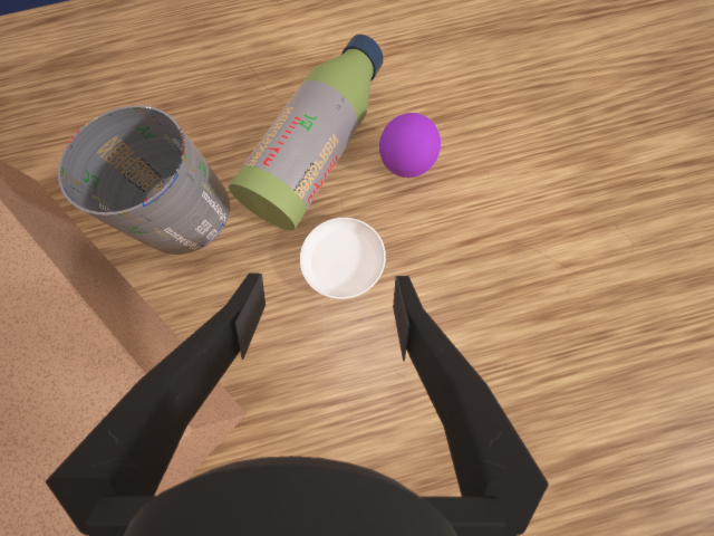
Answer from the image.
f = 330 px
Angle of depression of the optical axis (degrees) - 72°
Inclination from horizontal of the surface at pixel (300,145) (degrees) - 26°
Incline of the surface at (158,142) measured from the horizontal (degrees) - 89°
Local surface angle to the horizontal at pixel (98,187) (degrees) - 89°
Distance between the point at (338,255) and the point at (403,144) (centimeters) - 8.4 centimeters
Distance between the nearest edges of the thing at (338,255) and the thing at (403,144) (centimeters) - 4.2 centimeters
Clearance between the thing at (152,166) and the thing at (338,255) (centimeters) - 6.4 centimeters
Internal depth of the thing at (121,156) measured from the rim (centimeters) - 6.4 centimeters
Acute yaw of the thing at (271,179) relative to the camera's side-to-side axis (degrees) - 62°
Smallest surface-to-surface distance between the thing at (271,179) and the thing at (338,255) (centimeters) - 1.0 centimeters
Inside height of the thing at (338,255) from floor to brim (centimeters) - 0.8 centimeters
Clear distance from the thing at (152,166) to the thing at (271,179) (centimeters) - 1.1 centimeters
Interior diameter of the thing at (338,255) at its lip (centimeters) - 5.5 centimeters
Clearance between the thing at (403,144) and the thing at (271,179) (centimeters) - 2.0 centimeters
